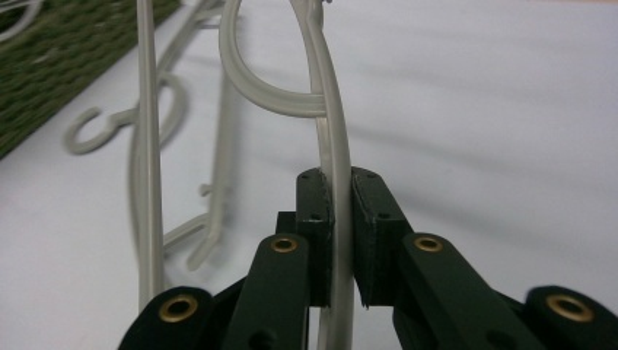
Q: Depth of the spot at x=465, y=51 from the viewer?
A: 10.9 in
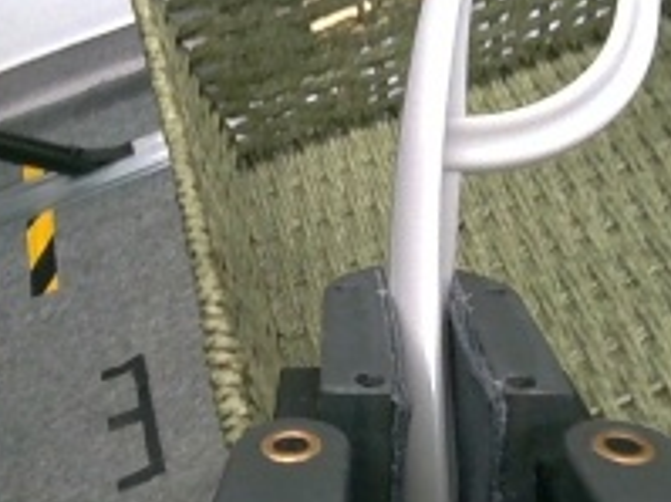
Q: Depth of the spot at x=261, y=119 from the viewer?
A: 13.7 in
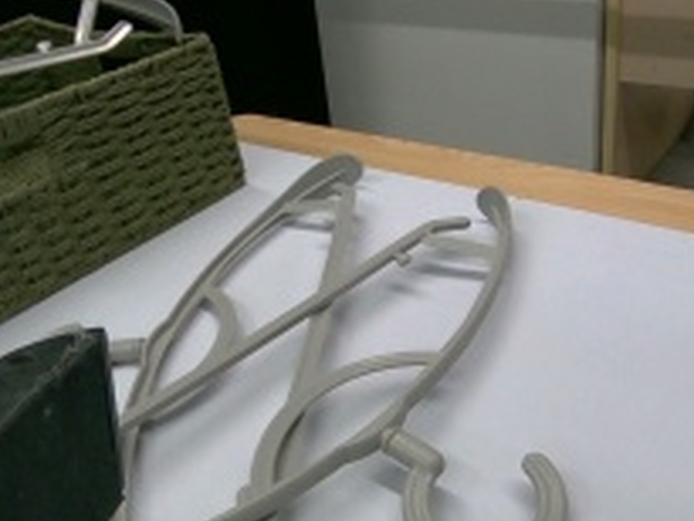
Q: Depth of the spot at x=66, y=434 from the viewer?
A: 3.1 in
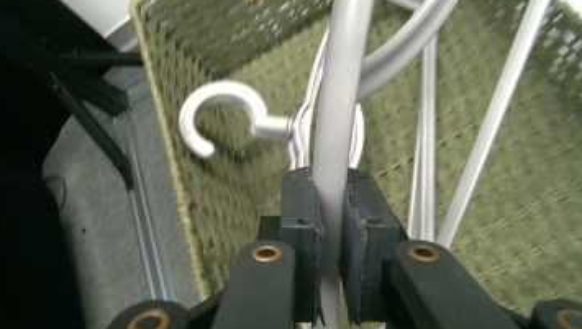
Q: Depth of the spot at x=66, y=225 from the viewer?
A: 48.2 in
